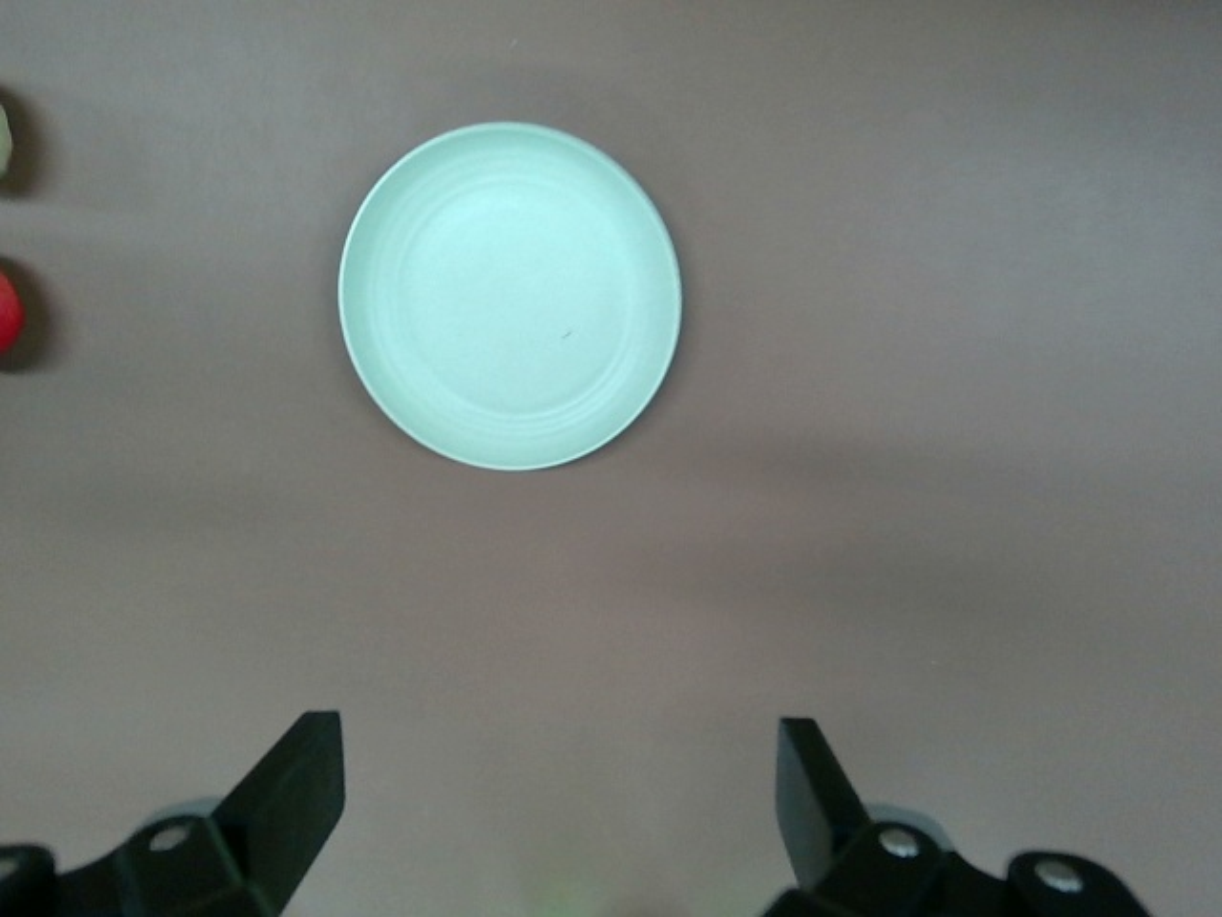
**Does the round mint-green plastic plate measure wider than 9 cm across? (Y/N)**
Y

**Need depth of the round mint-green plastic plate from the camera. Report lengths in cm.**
Roughly 50.7 cm.

